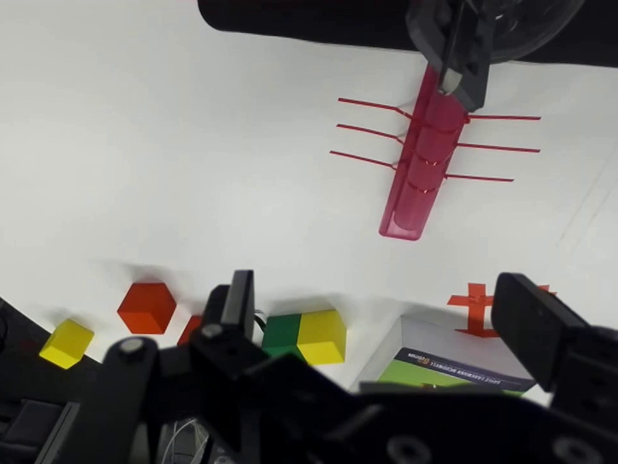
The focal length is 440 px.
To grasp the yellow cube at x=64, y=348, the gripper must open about 5.5 cm.
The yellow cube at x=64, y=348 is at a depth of 66.1 cm.
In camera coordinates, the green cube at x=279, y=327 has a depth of 58.2 cm.
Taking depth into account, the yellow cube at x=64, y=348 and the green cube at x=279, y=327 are 33.6 cm apart.
